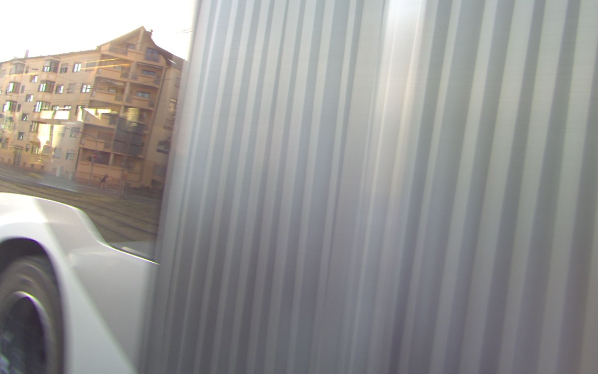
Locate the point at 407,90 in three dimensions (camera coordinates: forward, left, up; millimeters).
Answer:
(1034, -294, 253)

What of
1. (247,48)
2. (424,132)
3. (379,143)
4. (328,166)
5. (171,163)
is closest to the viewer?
(424,132)

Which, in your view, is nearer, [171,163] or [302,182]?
[302,182]

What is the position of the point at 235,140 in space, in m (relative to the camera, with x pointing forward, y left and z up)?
(1.33, 0.22, 0.15)

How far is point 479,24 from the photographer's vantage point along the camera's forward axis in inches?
38.7

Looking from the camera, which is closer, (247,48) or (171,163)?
(247,48)

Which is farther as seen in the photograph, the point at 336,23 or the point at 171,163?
the point at 171,163

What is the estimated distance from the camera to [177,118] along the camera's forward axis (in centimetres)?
125

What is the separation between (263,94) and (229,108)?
0.44 ft

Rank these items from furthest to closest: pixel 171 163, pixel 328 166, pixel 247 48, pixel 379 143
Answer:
pixel 171 163
pixel 247 48
pixel 328 166
pixel 379 143

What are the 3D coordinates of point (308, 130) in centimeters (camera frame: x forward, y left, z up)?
(120, -3, 17)

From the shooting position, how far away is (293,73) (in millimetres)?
1260

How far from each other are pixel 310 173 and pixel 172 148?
48 centimetres

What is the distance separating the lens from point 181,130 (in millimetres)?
1265

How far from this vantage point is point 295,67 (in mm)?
1242

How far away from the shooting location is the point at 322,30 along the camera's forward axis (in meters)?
1.13

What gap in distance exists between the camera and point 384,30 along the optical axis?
112cm

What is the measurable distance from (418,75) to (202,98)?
2.27 ft

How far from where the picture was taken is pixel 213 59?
1.23m

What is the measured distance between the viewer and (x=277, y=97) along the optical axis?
1.29 metres

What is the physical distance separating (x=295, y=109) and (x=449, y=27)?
0.49 meters

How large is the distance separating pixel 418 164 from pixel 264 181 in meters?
0.51

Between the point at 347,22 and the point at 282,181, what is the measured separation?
492 millimetres
